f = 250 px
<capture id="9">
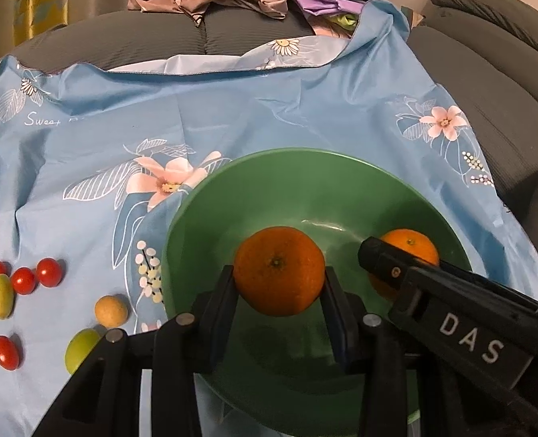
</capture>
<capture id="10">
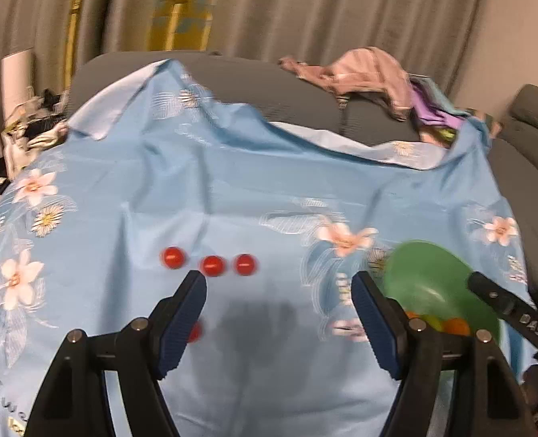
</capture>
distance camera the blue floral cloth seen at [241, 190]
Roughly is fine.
The camera is 43 centimetres from the blue floral cloth seen at [241, 190].
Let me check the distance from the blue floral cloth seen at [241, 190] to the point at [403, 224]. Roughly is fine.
My estimate is 34 centimetres.
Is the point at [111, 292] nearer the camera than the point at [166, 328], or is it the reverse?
The point at [166, 328] is in front.
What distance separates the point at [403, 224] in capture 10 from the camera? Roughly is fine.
I'd estimate 47 centimetres.
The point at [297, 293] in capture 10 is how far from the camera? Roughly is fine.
29 centimetres or so.
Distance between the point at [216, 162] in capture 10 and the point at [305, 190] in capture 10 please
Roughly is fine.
Best guess: 19 centimetres.
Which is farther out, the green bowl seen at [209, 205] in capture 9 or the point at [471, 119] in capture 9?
The point at [471, 119] in capture 9 is the more distant one.
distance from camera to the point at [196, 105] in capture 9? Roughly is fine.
Approximately 38 centimetres.
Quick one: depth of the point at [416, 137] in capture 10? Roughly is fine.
Depth: 63 centimetres.
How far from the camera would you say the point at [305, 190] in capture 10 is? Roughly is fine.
Close to 48 centimetres.
